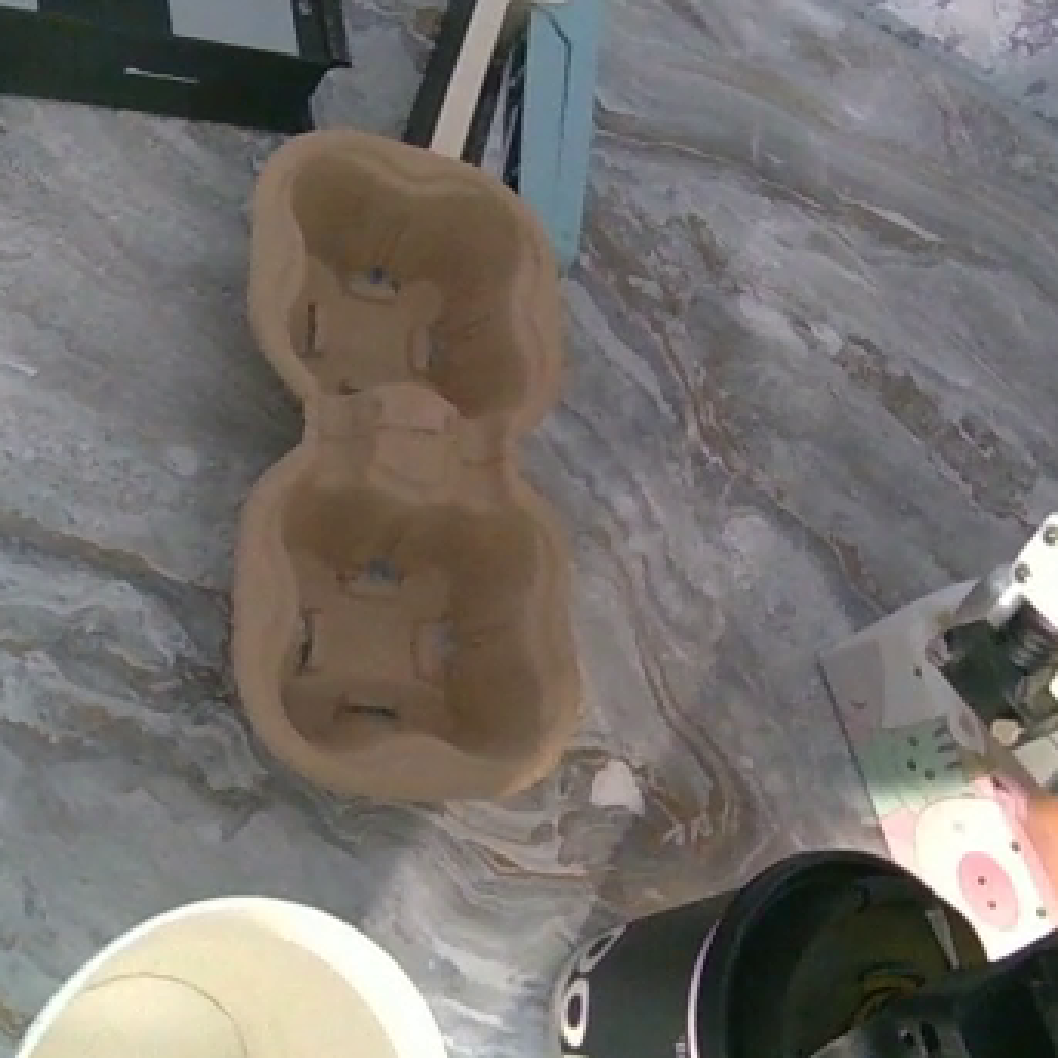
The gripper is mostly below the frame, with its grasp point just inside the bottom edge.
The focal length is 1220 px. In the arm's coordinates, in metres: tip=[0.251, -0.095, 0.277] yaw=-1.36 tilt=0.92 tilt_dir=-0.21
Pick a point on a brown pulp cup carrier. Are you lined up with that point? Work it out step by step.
Brown pulp cup carrier: pixel (402, 566)
Spot straight below the gripper: (48, 1042)
Error right in the image ≈ 0.090 m
Error up in the image ≈ 0.144 m
Image right, in the arm's axes = (cos(yaw), sin(yaw)) = (cos(-1.36), sin(-1.36)) = (0.209, -0.978)
Image up, in the arm's axes = (-sin(yaw), cos(yaw)) = (0.978, 0.209)
Move = error right × image right + error up × image up = 0.090 × (0.209, -0.978) + 0.144 × (0.978, 0.209) = (0.160, -0.058) m
New position = tip + move = (0.251, -0.095) + (0.160, -0.058) = (0.411, -0.153) m
Length of the move = √(0.160² + (-0.058)²) = 0.170 m
Lined up (within 0.02 m)? 0.170 ≥ 0.02, so no
